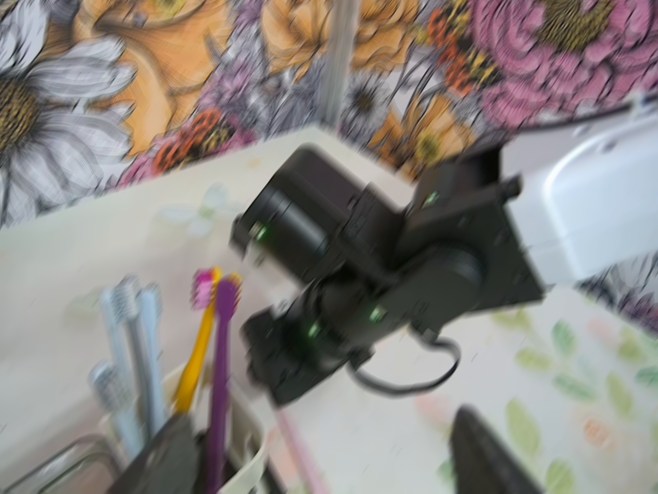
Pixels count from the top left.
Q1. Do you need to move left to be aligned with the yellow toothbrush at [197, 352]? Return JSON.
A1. {"value": true}

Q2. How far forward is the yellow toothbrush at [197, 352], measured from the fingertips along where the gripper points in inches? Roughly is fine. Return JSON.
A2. {"value_in": 5}

